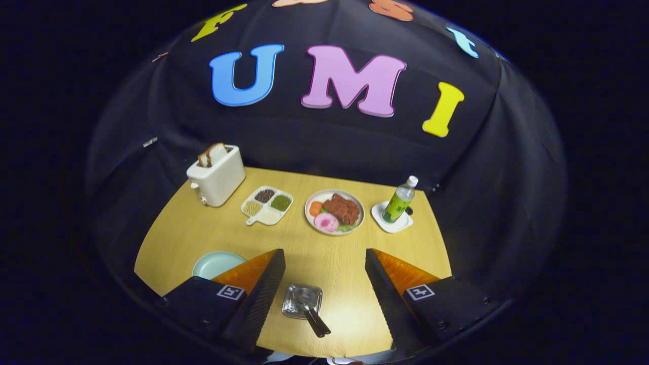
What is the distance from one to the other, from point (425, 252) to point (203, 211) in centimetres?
81.6

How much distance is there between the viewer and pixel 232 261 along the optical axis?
1.203 ft

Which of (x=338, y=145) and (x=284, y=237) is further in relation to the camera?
(x=338, y=145)

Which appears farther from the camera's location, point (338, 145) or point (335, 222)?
point (338, 145)

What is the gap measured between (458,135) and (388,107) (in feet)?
1.297

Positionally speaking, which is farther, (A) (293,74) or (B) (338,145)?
(B) (338,145)

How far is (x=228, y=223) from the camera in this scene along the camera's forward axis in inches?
19.06

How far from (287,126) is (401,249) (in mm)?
660

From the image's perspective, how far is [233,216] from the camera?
1.688 feet

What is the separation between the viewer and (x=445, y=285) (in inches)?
2.40

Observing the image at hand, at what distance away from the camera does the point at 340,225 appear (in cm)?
51.3

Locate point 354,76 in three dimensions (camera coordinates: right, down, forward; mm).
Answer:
(88, -447, 445)

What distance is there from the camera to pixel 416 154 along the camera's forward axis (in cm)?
67.3

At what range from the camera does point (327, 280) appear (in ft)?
1.222

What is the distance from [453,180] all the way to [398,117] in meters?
0.561

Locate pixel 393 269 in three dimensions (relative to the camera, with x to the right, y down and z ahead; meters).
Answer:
(0.048, 0.068, 0.102)

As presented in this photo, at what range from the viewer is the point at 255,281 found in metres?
0.085
